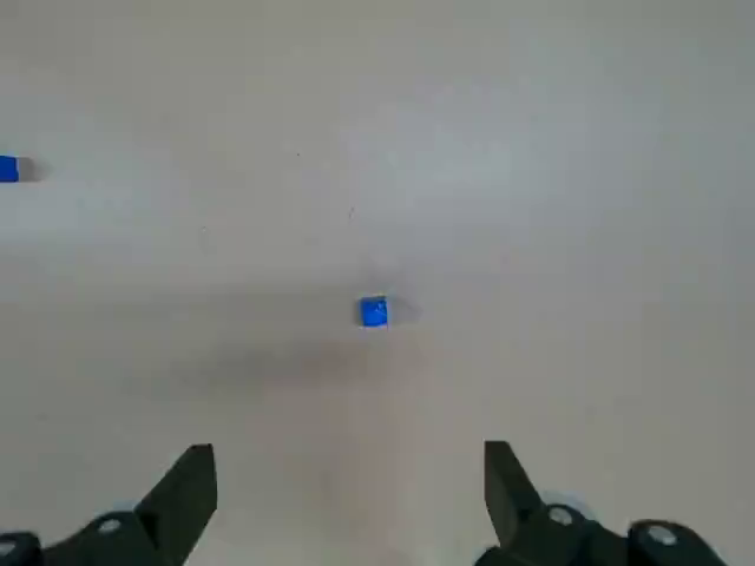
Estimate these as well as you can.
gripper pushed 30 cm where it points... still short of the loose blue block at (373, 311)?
Yes

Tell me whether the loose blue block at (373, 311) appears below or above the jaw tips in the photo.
Above

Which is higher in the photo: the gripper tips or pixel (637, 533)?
The gripper tips

